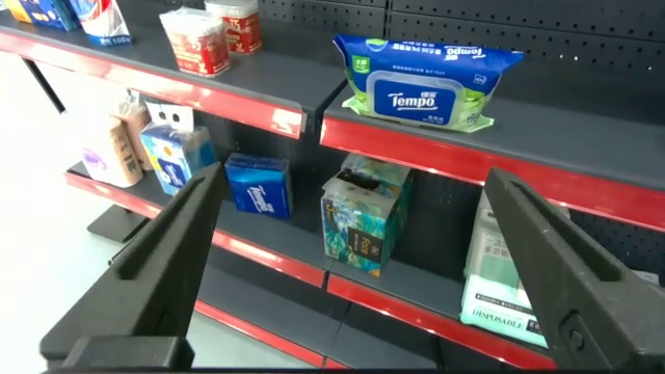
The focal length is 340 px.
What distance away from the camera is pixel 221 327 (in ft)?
3.35

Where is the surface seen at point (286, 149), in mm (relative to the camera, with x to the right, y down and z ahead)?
(-119, -113, 890)

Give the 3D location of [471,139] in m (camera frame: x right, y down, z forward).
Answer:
(0.162, -0.061, 0.396)

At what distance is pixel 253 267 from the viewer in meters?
1.03

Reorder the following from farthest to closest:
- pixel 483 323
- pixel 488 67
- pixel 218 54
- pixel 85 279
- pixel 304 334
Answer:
pixel 85 279, pixel 304 334, pixel 483 323, pixel 218 54, pixel 488 67

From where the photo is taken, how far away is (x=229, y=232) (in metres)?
0.74

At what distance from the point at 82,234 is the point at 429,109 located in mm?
1323

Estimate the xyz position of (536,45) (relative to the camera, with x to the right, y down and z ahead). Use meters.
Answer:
(0.322, -0.232, 0.533)

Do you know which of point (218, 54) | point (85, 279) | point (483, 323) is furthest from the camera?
point (85, 279)

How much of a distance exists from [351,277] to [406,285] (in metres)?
0.11

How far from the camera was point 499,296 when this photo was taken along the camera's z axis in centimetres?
60.7

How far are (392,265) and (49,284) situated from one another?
1103 millimetres

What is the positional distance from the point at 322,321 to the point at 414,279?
1.163 feet

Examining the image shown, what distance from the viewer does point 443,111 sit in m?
0.39

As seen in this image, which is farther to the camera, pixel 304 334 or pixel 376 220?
pixel 304 334

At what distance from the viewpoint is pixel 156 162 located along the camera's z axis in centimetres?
74.2

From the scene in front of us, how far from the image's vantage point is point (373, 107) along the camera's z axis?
1.356ft

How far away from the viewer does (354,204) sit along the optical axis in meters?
0.58

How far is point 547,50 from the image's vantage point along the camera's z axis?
532mm

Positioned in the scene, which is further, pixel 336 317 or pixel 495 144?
pixel 336 317

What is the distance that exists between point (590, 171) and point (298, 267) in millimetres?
509

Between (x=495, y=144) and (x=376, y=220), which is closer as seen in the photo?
(x=495, y=144)

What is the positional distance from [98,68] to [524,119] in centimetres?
65.4
